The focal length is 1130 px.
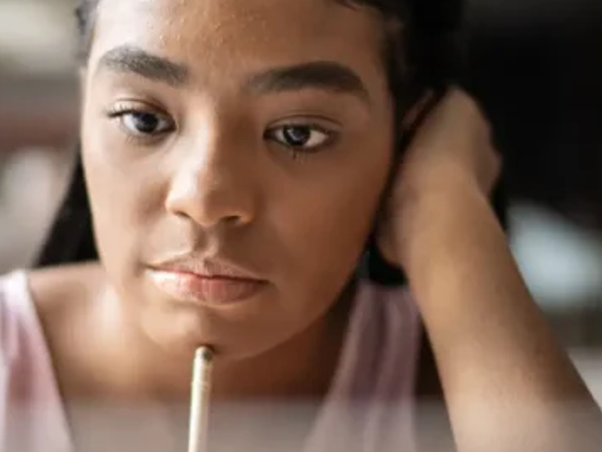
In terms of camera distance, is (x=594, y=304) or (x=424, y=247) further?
(x=594, y=304)

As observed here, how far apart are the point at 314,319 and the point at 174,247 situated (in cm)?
7

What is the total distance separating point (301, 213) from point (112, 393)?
108mm

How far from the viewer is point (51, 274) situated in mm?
463

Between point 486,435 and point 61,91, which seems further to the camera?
point 61,91

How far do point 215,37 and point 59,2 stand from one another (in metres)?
0.11

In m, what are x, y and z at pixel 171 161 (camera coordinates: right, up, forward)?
(-0.05, 0.02, 0.40)

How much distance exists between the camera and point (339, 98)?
413 millimetres

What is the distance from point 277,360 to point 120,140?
4.1 inches

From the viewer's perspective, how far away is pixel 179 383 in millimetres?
433

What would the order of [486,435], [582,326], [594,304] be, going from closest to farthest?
1. [486,435]
2. [582,326]
3. [594,304]

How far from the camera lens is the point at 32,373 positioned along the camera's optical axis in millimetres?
450

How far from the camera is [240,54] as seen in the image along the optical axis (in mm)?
390

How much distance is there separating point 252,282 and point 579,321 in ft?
0.78

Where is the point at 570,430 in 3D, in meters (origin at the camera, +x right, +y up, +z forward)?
(0.09, -0.07, 0.39)

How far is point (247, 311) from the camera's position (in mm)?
416

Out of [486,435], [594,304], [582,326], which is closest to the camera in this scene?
[486,435]

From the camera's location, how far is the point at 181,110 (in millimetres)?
395

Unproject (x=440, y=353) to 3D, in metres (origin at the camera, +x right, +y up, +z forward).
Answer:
(0.05, -0.05, 0.44)

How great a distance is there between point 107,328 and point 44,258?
4cm

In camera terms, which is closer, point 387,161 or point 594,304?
point 387,161

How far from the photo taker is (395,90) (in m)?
0.44

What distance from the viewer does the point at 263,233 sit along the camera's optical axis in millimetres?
411
